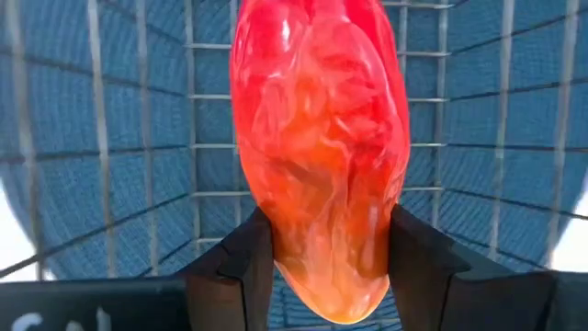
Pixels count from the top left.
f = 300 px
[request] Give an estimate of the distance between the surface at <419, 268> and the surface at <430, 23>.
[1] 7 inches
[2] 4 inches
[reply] [1]
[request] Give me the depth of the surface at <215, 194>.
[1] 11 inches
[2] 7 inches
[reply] [2]
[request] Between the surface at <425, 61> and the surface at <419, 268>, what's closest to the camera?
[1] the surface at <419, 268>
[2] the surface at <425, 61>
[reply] [1]
